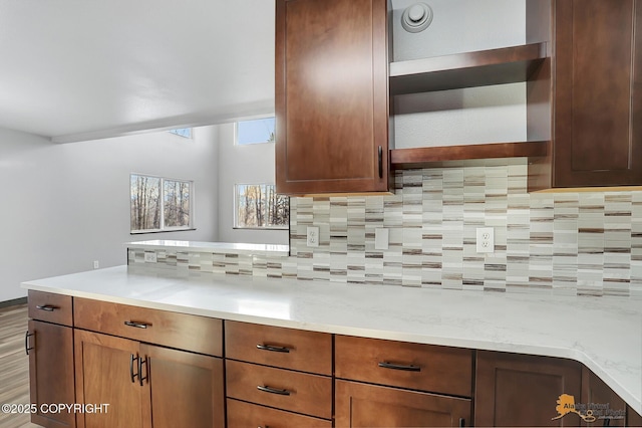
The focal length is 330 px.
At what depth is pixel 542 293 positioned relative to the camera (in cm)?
152

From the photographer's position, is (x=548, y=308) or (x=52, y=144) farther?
(x=52, y=144)

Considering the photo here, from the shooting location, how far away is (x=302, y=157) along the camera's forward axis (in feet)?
4.90

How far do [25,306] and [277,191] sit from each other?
5075 mm

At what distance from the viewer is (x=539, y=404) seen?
0.98 meters

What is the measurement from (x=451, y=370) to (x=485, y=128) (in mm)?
1089

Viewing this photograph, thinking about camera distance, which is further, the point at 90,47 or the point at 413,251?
the point at 90,47

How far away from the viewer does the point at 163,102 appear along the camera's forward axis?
3.48 m

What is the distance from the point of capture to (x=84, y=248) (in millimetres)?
5324

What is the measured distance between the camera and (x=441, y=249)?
1649mm

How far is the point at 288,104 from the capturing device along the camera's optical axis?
1.52 metres

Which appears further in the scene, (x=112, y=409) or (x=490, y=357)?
(x=112, y=409)

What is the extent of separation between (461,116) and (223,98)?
8.49ft

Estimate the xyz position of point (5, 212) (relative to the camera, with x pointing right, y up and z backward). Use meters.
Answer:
(-4.21, 0.02, -4.42)

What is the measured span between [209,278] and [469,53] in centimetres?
173

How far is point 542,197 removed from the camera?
59.7 inches

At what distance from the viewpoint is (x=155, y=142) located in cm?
652

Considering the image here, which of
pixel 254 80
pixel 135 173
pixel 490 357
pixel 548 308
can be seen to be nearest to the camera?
pixel 490 357

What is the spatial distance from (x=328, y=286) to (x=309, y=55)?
1.12 meters

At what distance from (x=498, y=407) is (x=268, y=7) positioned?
215 centimetres

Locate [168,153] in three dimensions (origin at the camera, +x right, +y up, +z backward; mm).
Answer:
(-3142, 1246, -6805)

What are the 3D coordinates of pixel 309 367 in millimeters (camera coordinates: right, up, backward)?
(-42, -556, -1203)

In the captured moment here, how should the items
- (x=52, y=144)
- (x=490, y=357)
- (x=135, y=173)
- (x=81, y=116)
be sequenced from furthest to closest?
(x=135, y=173)
(x=52, y=144)
(x=81, y=116)
(x=490, y=357)
